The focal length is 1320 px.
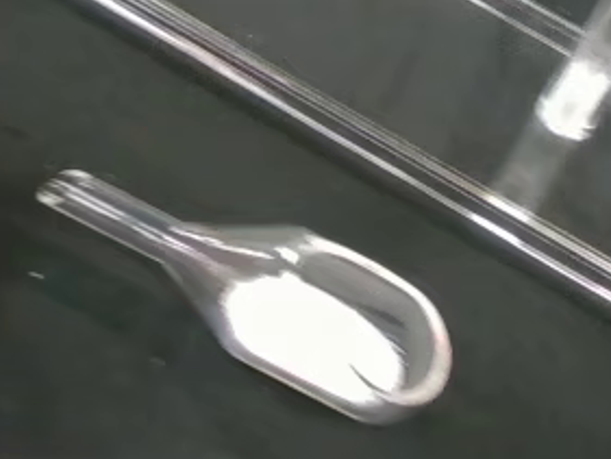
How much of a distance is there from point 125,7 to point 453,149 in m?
0.10

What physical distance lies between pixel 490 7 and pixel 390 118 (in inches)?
2.87

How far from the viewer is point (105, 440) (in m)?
0.30

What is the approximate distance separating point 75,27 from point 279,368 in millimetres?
122

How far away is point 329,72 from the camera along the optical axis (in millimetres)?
395

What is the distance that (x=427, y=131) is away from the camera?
39.2 centimetres

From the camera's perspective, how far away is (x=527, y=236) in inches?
14.73

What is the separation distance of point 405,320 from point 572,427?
0.165 feet

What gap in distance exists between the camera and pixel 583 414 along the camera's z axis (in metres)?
0.34

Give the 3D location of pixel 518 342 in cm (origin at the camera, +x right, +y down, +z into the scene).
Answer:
(5.6, 3.0, 35.2)

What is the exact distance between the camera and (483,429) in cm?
33.1

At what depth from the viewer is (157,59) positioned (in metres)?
0.38

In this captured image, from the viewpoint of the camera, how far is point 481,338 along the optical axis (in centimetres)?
34.9

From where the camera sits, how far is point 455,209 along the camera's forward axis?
0.38 metres

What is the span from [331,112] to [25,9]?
0.09 metres

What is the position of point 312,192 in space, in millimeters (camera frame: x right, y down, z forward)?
(2, -10, 363)

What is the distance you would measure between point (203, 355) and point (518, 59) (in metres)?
0.17

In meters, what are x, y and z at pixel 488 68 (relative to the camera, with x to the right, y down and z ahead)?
(0.058, -0.051, 0.419)
